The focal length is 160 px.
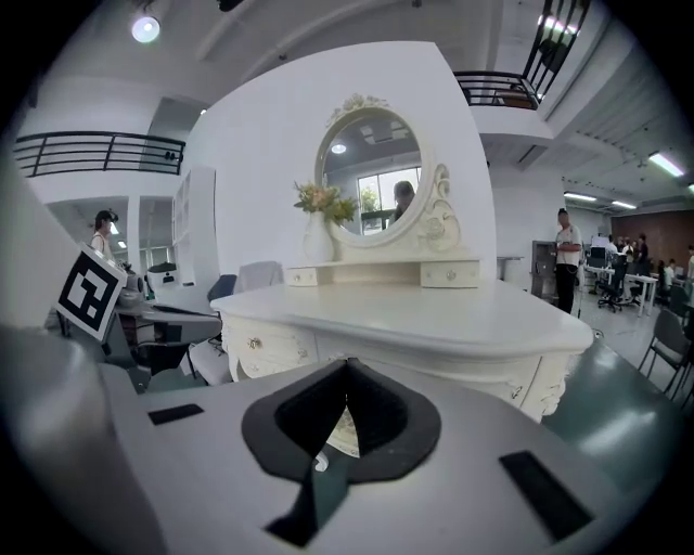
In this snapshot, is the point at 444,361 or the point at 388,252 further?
the point at 388,252

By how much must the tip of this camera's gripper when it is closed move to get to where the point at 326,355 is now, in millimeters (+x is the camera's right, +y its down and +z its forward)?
(-36, 96, 199)

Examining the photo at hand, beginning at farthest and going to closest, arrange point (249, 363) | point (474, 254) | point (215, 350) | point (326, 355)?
1. point (215, 350)
2. point (474, 254)
3. point (249, 363)
4. point (326, 355)

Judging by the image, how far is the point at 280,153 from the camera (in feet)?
2.489

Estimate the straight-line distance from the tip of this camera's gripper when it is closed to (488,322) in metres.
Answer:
0.237

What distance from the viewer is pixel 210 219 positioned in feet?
3.929

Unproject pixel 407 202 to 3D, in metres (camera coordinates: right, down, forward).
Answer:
(0.221, -0.294, 0.569)

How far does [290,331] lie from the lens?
1.118 ft

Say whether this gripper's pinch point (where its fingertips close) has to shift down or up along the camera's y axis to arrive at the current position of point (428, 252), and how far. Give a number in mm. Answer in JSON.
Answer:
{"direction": "up", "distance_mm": 149}

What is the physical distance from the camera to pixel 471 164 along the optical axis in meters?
0.428

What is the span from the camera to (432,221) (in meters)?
0.511

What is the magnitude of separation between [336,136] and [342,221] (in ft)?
1.403

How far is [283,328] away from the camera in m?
0.347

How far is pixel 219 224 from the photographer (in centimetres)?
120.3

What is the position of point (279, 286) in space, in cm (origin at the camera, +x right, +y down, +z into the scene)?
(-31.5, 3.3, 70.8)

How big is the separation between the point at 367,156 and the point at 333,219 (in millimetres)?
309

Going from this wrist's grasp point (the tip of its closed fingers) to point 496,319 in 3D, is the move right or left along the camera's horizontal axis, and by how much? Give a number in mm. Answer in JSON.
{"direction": "right", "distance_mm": 240}

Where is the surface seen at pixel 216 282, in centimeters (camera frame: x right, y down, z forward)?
(-122.1, 2.6, 127.3)

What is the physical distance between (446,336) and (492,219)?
20.79 inches

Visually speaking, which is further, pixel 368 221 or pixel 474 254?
pixel 368 221

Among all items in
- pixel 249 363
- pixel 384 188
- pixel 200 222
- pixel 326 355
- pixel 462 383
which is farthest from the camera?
pixel 200 222

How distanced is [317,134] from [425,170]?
21.76 inches

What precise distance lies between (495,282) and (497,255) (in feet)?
0.464

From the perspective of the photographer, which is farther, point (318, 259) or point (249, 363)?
point (318, 259)

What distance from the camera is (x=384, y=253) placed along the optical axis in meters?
0.603

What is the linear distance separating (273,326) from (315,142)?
32.69 inches

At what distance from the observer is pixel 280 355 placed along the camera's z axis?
0.369 m
